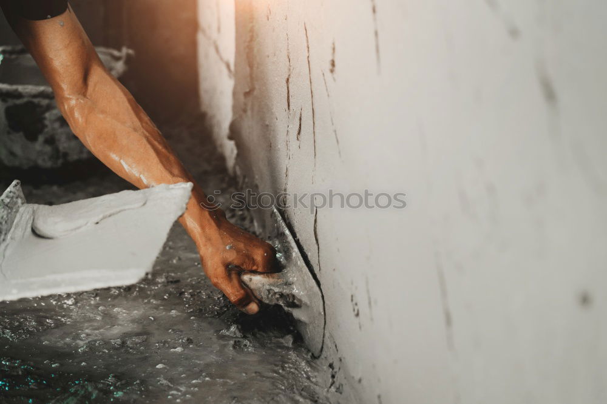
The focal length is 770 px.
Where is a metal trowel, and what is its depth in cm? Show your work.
Pixel: (292, 285)
Edges: (272, 210), (318, 355)
Span in pixels = √((318 − 272)² + (355 − 210)²) = 152 px
Physical span ≈ 20.0 cm
Depth = focal length × physical span / span in pixels = 770 × 20.0 / 152 = 101.3 cm
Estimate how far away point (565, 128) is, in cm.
57.1
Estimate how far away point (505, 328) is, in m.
0.624
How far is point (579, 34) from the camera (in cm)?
55.9
